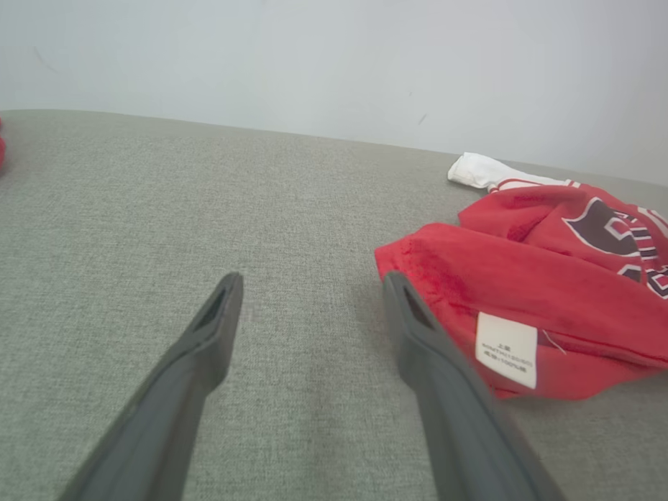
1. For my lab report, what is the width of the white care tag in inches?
1.0
